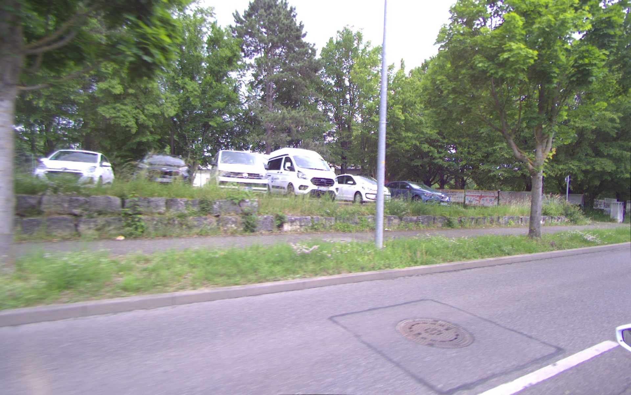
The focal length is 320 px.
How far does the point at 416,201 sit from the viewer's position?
14055 millimetres

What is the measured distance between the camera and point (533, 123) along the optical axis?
10.8m

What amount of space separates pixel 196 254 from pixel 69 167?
261 inches

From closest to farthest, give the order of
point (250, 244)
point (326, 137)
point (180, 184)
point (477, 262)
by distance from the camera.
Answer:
1. point (250, 244)
2. point (477, 262)
3. point (180, 184)
4. point (326, 137)

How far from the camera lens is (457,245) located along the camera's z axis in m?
8.08

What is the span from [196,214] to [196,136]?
56.2ft

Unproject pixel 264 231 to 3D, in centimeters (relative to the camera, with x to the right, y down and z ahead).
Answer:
(-164, 93, 983)

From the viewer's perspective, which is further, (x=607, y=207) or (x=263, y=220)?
(x=607, y=207)

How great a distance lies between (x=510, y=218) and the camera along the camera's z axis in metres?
16.6

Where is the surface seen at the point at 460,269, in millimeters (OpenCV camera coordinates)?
(3112, 1453, 7047)

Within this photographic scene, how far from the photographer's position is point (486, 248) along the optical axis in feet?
28.5

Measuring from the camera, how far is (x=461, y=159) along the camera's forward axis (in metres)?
28.7

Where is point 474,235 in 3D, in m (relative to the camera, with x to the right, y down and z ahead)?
(5.16, 1.12, 10.68)

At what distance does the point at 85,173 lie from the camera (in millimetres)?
10124

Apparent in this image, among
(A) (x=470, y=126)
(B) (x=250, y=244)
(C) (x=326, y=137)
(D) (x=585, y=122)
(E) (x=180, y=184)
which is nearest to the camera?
(B) (x=250, y=244)

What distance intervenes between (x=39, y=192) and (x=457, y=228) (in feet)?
44.7

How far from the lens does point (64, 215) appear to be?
26.1 feet

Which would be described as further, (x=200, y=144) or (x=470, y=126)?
(x=200, y=144)

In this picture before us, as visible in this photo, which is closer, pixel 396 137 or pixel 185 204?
pixel 185 204

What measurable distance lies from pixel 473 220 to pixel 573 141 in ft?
63.5

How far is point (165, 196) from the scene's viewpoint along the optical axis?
30.7 ft

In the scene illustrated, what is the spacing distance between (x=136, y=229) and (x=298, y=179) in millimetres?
5877

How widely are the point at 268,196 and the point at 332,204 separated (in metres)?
2.37
